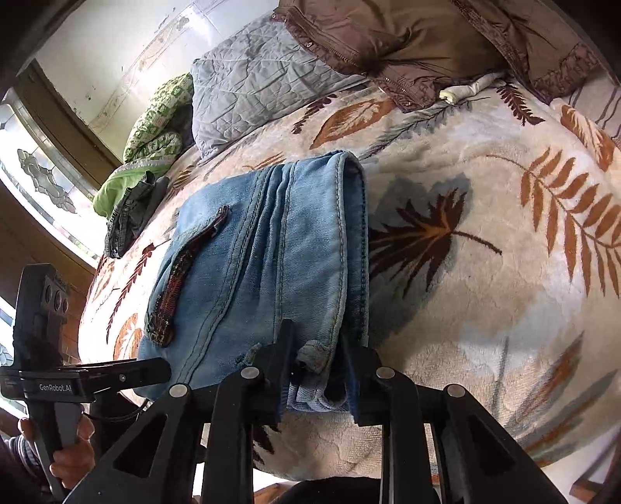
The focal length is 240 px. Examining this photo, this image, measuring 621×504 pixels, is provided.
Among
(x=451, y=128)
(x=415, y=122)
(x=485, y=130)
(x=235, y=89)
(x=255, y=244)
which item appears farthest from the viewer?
(x=235, y=89)

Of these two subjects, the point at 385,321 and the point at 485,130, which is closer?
the point at 385,321

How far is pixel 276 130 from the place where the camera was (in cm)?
42.0

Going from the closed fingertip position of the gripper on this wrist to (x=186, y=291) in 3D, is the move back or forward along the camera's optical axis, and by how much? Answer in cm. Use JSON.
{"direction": "forward", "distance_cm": 2.4}

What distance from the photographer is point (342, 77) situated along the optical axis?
356 millimetres

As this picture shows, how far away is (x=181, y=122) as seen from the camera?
2.160 feet

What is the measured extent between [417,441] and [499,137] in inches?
11.11

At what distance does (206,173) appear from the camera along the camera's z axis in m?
0.481

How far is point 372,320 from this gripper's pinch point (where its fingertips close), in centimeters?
3.8

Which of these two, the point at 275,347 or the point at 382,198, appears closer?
the point at 275,347

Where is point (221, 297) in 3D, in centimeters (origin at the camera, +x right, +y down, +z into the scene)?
(-6.0, 2.0, 14.4)

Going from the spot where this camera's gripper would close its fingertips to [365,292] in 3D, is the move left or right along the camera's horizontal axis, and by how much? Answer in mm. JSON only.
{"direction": "right", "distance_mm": 25}

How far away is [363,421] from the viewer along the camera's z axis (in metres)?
0.066

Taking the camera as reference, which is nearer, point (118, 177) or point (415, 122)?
point (415, 122)

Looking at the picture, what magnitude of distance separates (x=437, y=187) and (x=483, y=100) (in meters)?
0.222

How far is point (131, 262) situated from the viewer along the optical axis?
0.405 m

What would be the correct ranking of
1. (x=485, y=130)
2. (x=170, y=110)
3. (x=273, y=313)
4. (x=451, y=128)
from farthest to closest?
1. (x=170, y=110)
2. (x=451, y=128)
3. (x=485, y=130)
4. (x=273, y=313)

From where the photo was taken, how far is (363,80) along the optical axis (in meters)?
0.360

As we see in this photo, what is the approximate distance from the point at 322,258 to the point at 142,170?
2.526ft

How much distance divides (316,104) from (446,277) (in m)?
0.436

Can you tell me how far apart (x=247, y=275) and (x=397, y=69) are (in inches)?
14.61

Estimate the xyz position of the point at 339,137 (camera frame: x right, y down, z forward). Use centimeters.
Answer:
(3.4, -18.3, 30.5)

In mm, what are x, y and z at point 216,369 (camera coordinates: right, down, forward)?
(-59, 62, 126)

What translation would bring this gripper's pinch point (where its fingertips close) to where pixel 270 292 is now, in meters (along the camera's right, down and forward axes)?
(-0.027, -0.021, 0.007)

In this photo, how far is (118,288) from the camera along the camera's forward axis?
380 mm

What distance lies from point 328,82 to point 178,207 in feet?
1.316

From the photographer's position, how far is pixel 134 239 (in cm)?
50.0
